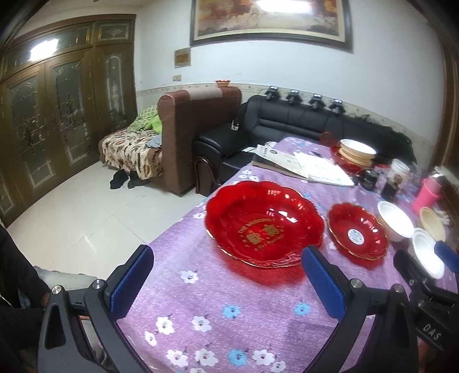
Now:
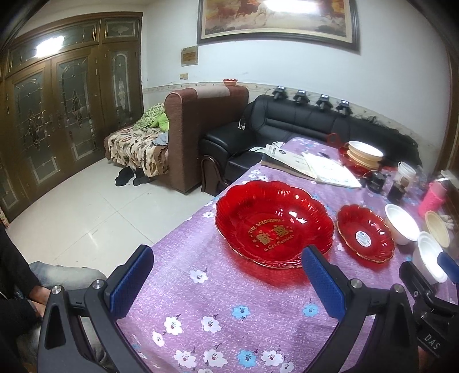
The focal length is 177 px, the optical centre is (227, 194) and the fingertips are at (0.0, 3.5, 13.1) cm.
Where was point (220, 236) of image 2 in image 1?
[210, 236]
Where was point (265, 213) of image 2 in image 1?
[256, 213]
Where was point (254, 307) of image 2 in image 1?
[245, 306]
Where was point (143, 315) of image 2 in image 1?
[135, 315]
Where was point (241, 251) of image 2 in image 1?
[230, 251]
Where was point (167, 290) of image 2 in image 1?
[158, 290]
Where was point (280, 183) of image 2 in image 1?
[271, 183]
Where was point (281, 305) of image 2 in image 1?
[272, 304]
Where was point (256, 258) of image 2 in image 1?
[246, 258]
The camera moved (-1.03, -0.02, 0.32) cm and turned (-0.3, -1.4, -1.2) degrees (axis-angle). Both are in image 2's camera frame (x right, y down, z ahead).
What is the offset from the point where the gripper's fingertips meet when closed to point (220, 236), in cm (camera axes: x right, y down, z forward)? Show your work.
Same point in image 1: (210, 236)
Lens distortion: small
With the camera's turn undone = (210, 236) rotated by (0.3, 1.4, 1.2) degrees = (214, 235)
Shift in x = 214 - 220 = -6 px, too small to triangulate
Estimated depth ≈ 28.6 cm
Right of the camera = (x - centre x) · depth / focal length = (220 - 227) · 28.6 / 177 = -1.1 cm
Down from the camera = (y - centre y) · depth / focal length = (236 - 194) · 28.6 / 177 = 6.8 cm
From the fingertips = (right, down, depth) - fingertips = (-1.1, 6.8, 28.6) - (0.0, 3.5, 13.1) = (-1.1, 3.3, 15.5) cm
Would the fingertips close on that exact spot? no
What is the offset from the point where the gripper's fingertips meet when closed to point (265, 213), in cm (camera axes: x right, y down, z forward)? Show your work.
Same point in image 1: (256, 213)
Lens distortion: small
With the camera's turn undone = (256, 213) rotated by (0.3, 1.4, 1.2) degrees = (260, 213)
Shift in x = 260 - 265 = -5 px, too small to triangulate
Estimated depth ≈ 33.5 cm
Right of the camera ≈ 7.3 cm
Down from the camera ≈ 3.8 cm
From the fingertips = (right, down, depth) - fingertips = (7.3, 3.8, 33.5) - (0.0, 3.5, 13.1) = (7.3, 0.3, 20.4) cm
Would the fingertips close on that exact spot? no
